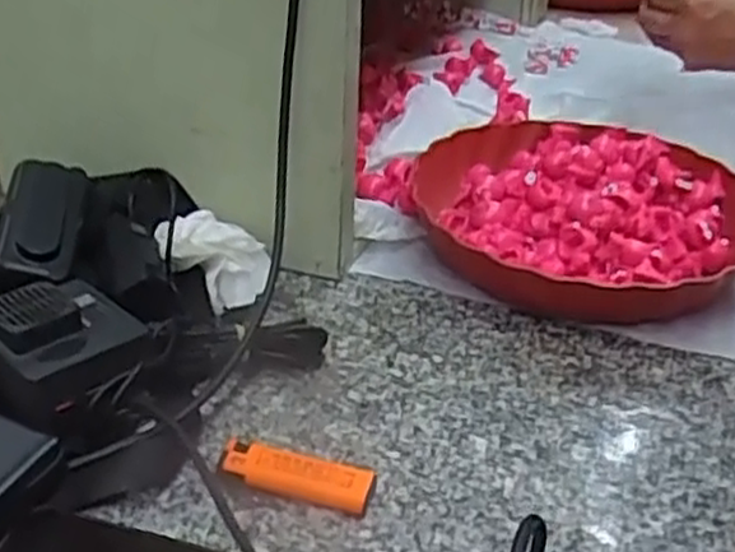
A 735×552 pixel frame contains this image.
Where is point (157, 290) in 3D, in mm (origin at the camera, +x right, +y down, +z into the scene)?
(-130, 9, 565)

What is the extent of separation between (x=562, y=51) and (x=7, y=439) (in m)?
0.844

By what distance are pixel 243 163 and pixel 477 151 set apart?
9.64 inches

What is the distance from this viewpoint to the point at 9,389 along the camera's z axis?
479 mm

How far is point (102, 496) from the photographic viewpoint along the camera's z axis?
0.451m

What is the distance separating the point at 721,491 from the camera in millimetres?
494

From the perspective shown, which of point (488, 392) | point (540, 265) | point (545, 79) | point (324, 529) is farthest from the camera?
point (545, 79)

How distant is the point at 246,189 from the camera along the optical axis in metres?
0.609

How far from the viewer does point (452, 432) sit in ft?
1.706

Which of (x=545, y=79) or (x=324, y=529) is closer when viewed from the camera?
(x=324, y=529)

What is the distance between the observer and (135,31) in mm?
630

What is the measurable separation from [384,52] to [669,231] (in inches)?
18.25

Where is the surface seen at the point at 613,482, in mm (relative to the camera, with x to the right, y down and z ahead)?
(130, 110, 493)

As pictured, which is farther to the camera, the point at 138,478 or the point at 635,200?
the point at 635,200

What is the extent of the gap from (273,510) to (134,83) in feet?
1.120

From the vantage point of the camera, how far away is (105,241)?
1.964ft

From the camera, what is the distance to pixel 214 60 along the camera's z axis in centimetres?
61.1

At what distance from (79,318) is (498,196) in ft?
1.089

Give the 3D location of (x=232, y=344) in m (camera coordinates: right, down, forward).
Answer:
(-0.079, 0.040, 0.536)

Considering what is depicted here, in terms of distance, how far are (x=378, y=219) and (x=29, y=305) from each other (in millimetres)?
276

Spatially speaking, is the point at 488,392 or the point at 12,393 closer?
the point at 12,393

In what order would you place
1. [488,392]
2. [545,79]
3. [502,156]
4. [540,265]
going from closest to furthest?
[488,392] → [540,265] → [502,156] → [545,79]

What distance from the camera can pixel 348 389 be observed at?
54.9 centimetres
